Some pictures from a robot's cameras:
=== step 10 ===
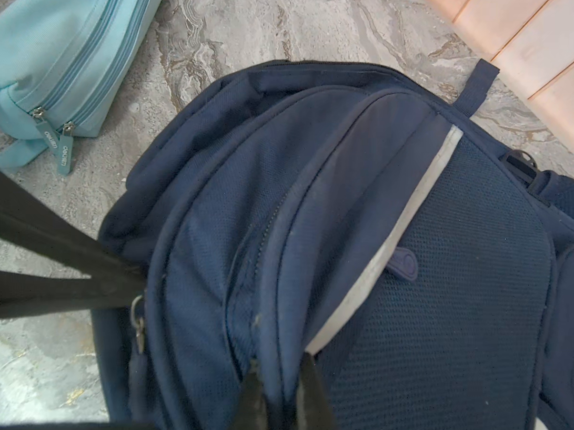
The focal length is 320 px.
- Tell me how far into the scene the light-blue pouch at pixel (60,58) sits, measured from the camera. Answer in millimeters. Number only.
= 239
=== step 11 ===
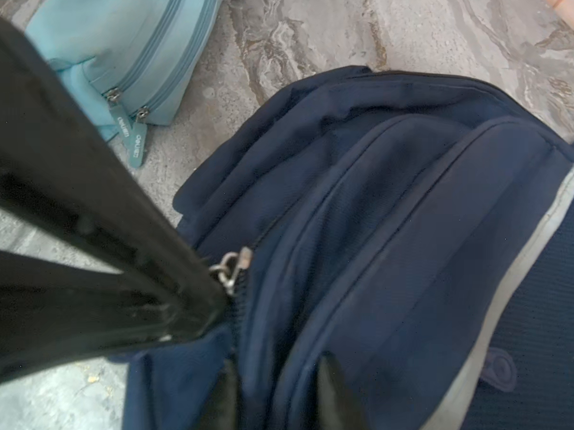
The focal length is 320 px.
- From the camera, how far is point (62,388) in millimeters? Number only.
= 186
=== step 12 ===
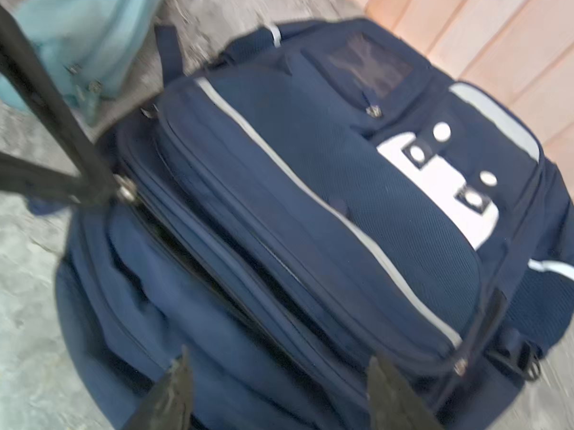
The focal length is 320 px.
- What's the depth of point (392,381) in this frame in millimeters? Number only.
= 83
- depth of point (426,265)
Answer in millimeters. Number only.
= 207
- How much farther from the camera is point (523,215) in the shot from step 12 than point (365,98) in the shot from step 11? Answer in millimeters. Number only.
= 104
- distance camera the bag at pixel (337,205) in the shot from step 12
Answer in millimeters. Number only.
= 211
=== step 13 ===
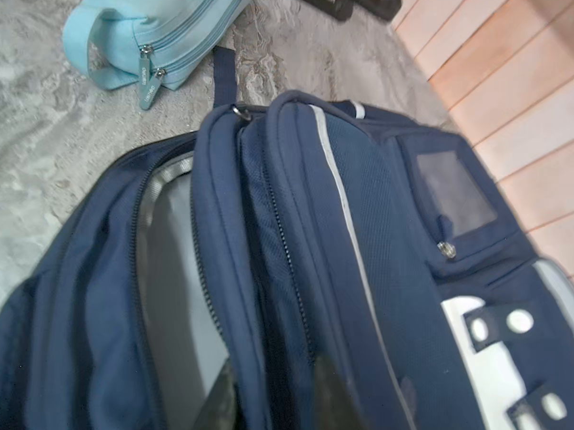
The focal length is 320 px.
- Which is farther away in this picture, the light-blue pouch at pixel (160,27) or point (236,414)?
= light-blue pouch at pixel (160,27)
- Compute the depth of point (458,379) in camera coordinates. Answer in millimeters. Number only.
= 200
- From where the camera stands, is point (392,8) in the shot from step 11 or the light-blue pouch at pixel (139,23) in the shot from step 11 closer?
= light-blue pouch at pixel (139,23) in the shot from step 11
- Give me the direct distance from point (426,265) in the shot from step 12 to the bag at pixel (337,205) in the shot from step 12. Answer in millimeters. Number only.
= 65
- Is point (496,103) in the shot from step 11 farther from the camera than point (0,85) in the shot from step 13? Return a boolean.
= false
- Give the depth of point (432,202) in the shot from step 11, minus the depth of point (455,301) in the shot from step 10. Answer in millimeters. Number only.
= -40
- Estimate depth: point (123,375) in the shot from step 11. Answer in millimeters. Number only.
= 192
